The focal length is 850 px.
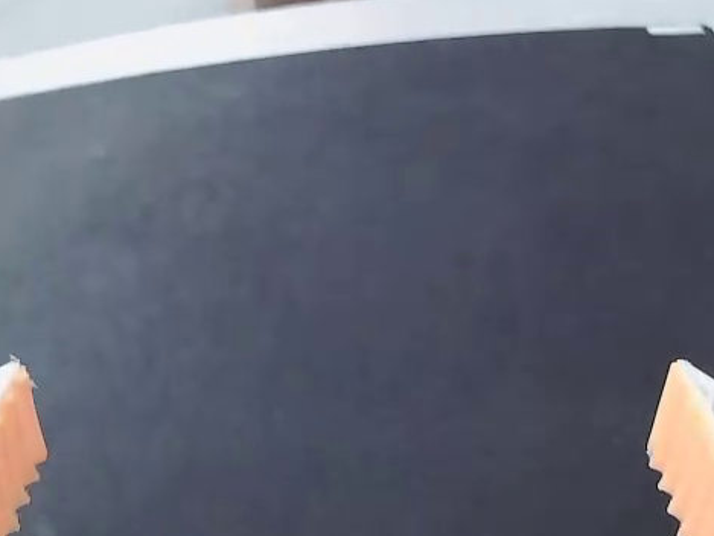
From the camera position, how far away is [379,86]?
0.817 meters

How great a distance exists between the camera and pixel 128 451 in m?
0.496

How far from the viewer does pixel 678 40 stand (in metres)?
0.813

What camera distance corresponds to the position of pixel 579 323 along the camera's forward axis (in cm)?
52.3

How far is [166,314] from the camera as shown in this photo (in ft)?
1.950

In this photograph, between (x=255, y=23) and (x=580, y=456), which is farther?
(x=255, y=23)

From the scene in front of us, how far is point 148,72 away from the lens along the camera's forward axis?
0.949 m

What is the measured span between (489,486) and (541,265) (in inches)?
7.39

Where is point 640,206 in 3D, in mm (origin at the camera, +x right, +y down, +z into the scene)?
(216, -46, 606)

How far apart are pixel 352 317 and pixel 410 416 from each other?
98 millimetres

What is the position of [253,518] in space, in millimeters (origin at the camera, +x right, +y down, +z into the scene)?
(-57, 139, 446)

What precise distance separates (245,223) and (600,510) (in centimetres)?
37.4

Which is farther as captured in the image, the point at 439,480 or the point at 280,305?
the point at 280,305

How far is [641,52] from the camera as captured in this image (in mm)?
799

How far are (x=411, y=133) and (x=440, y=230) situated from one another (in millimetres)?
147

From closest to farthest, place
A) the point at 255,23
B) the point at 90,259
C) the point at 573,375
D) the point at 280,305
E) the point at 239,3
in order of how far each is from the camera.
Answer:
the point at 573,375 < the point at 280,305 < the point at 90,259 < the point at 255,23 < the point at 239,3

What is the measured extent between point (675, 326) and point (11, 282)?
20.47 inches

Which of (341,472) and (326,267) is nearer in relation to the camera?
(341,472)

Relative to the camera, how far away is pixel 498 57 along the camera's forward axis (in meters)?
0.831

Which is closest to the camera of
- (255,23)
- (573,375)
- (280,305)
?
(573,375)

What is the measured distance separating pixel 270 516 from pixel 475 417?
131 millimetres

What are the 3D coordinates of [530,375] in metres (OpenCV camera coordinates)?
(0.105, 0.065, 0.497)

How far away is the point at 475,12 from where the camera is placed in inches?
36.69
